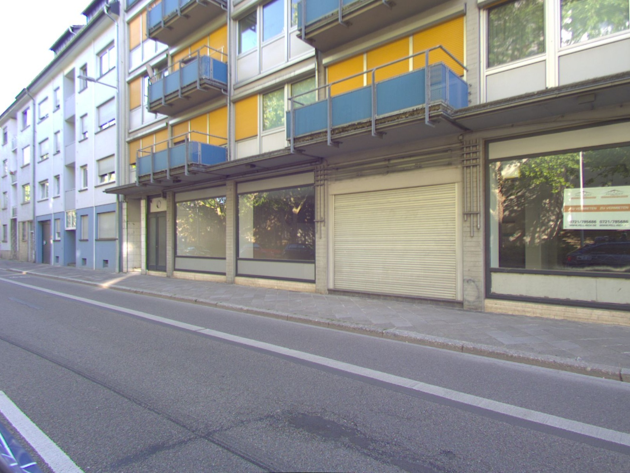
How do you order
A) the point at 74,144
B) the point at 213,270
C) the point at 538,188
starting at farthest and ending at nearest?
the point at 74,144 > the point at 213,270 > the point at 538,188

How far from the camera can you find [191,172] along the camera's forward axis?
1233 cm

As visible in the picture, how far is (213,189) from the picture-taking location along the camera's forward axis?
13935mm

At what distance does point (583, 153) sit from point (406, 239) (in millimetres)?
3647

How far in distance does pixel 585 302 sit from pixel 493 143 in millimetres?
3249

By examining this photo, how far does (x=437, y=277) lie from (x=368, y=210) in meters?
2.29

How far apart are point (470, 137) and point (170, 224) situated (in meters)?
11.9

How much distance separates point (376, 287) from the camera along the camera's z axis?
9.54 meters

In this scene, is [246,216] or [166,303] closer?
[166,303]

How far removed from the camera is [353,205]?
10.0m

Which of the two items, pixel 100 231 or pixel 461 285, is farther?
pixel 100 231

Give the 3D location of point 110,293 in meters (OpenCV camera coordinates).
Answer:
(-6.88, 1.84, 13.09)

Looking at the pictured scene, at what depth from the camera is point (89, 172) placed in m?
21.4

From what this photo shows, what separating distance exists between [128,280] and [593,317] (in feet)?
50.5

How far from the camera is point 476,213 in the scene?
25.9 ft

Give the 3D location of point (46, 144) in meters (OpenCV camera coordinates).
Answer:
(-18.82, -6.27, 27.16)

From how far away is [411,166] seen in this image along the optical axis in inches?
348

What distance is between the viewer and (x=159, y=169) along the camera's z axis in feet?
44.2

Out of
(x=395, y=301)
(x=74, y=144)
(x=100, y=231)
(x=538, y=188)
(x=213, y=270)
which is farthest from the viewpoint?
(x=74, y=144)

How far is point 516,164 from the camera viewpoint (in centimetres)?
783

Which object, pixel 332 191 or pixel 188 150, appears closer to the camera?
pixel 332 191

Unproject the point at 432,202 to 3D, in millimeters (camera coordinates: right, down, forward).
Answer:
(2566, -731, 8650)

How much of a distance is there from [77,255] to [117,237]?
6.23 meters
